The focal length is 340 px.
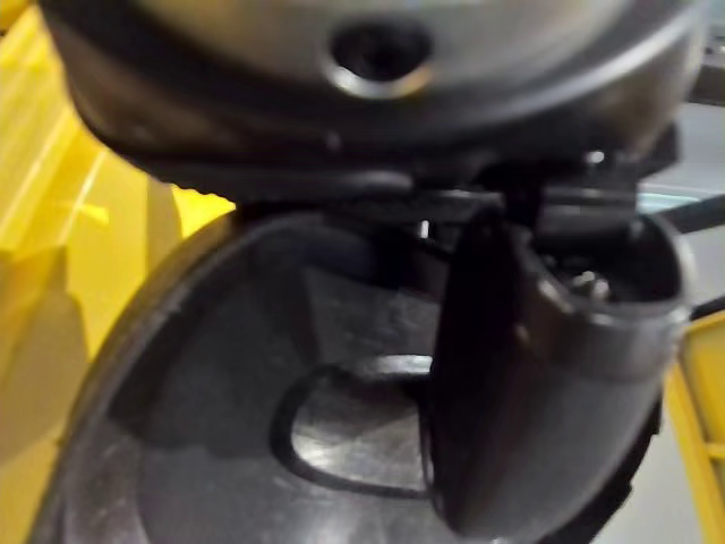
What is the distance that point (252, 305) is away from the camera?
76 millimetres

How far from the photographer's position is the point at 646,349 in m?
0.043

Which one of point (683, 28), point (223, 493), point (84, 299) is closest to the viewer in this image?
point (683, 28)

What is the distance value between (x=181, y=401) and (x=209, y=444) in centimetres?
1.3

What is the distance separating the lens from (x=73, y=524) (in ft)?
0.207

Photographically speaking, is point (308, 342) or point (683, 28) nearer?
point (683, 28)

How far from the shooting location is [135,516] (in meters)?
0.076

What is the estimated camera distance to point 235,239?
6.8cm

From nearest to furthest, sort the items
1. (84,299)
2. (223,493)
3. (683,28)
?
1. (683,28)
2. (223,493)
3. (84,299)

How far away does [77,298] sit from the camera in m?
0.126

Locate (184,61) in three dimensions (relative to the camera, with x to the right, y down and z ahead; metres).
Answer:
(-0.024, -0.028, 0.042)

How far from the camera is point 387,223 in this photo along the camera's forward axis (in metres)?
0.075

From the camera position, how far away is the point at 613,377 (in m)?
0.045

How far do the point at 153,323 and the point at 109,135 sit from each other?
0.108 feet

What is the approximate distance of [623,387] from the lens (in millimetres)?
45

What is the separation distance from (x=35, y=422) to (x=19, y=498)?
22 millimetres

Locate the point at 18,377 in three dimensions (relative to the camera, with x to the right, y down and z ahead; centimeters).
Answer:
(-10.9, 2.7, 10.1)

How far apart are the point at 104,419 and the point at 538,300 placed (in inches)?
3.14

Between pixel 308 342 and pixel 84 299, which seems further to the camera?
pixel 84 299

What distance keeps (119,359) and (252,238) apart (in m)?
0.033

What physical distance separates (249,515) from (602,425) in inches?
3.39

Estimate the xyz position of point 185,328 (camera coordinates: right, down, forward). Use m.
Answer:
(-0.040, 0.008, 0.071)

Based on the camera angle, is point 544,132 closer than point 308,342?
Yes
